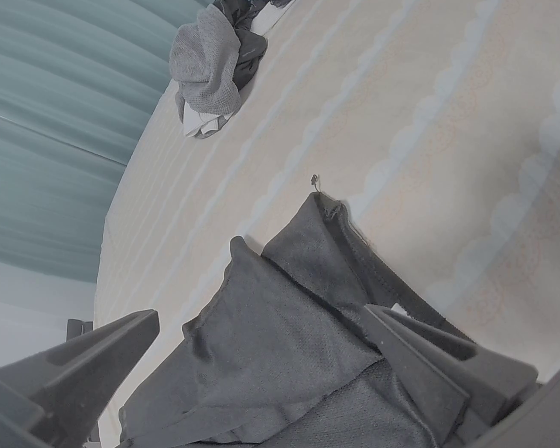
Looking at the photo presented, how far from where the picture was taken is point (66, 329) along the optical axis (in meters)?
1.473

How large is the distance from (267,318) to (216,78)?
29.3cm

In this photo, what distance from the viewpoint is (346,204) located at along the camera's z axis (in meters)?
0.154

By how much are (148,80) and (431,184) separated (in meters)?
1.552

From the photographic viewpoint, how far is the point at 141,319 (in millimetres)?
75

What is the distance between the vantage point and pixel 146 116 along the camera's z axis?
3.940 feet

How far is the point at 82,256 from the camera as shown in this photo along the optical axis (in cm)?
166.0

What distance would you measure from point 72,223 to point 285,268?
2.134 metres

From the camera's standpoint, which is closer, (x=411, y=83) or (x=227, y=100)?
(x=411, y=83)

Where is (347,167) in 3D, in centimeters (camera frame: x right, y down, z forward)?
(5.1, -4.1, 15.9)

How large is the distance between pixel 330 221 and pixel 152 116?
1170 millimetres

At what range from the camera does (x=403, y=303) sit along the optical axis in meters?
0.114

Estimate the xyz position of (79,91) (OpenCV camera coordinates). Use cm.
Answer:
(-120.1, -78.4, 86.5)

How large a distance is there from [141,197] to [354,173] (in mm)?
625

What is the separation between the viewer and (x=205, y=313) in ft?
0.711

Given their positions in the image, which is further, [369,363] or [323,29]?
[323,29]

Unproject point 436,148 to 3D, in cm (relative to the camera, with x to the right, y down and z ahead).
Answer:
(9.8, -4.4, 11.8)

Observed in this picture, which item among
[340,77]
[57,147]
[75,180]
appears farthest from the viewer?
[75,180]

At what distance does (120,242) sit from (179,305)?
1.813ft

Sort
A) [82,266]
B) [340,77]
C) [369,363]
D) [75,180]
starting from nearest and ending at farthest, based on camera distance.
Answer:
[369,363] < [340,77] < [75,180] < [82,266]

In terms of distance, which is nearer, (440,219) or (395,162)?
(440,219)

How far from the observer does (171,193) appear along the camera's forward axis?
0.389m

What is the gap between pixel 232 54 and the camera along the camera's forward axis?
10.11 inches
